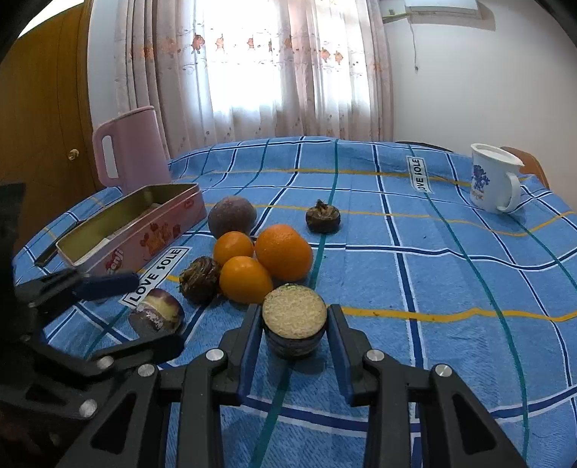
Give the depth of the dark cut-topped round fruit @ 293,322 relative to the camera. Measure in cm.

10.5 centimeters

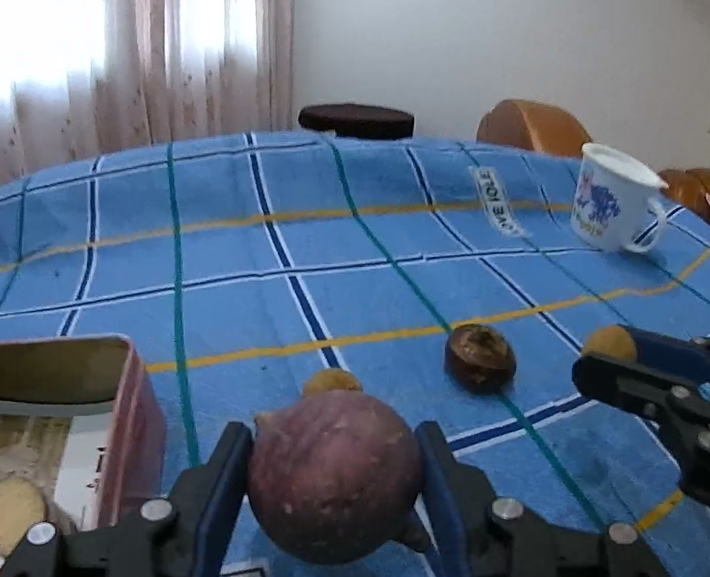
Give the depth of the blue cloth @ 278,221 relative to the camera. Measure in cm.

33.7 centimeters

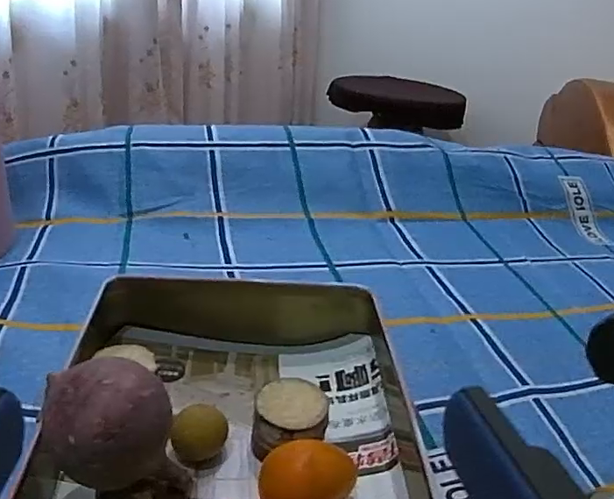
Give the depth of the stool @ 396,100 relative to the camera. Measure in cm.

210.2 centimeters

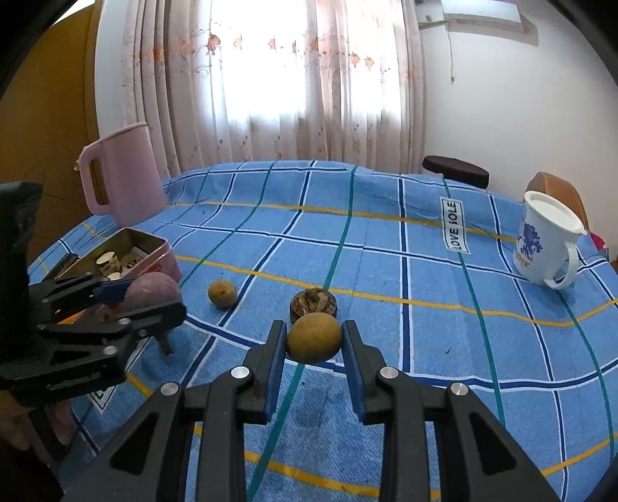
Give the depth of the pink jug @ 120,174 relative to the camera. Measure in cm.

34.2 centimeters

